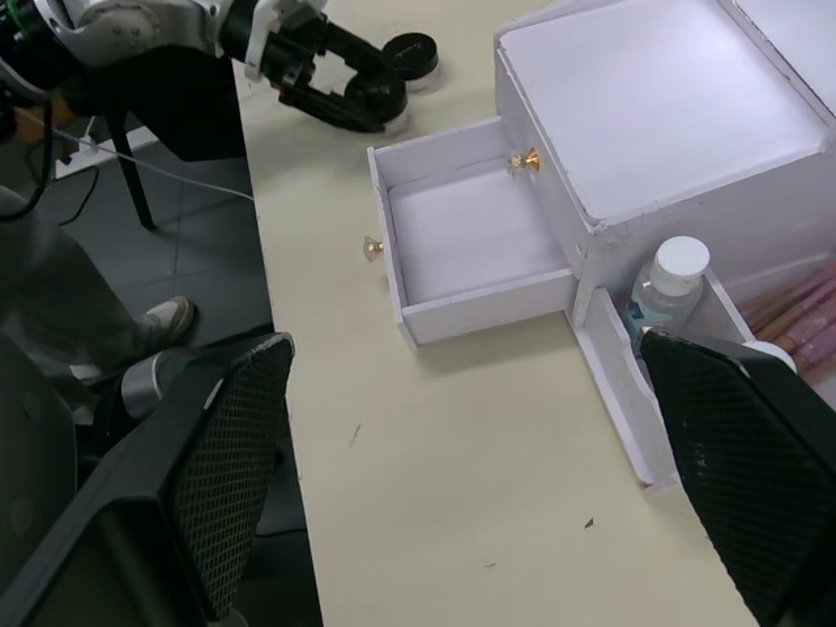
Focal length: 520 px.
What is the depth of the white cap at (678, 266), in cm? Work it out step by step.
Actual size ~ 2.9 cm
Edge pixels: (665, 294), (693, 238)
Size in pixels = sqrt((693 - 665)**2 + (294 - 238)**2) = 63 px
Distance from the camera = focal length * actual size / size in pixels = 520 * 2.9 / 63 = 23.9 cm
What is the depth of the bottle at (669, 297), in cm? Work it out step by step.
Actual size ~ 3.1 cm
Edge pixels: (635, 280), (692, 309)
Size in pixels = sqrt((692 - 635)**2 + (309 - 280)**2) = 64 px
Distance from the camera = focal length * actual size / size in pixels = 520 * 3.1 / 64 = 25.2 cm
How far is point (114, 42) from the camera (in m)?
0.354
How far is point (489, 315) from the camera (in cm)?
33.5
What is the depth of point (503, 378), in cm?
34.2
